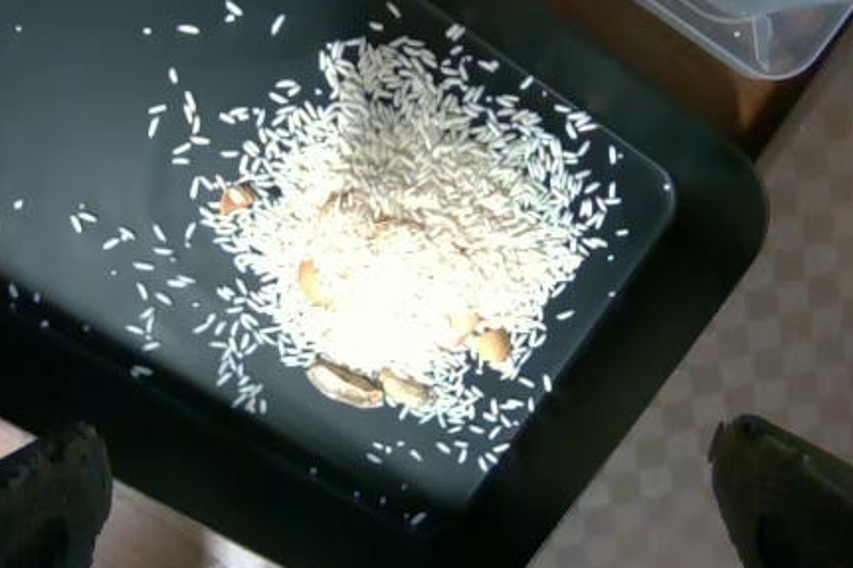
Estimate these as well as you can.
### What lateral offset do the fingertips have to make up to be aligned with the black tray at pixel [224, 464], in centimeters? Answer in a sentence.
Measured sideways from the fingers, the position of the black tray at pixel [224, 464] is 6.3 cm left.

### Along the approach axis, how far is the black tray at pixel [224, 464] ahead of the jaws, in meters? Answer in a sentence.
Counting only the direction the gripper points, the black tray at pixel [224, 464] is ahead of the jaw tips by 0.093 m.

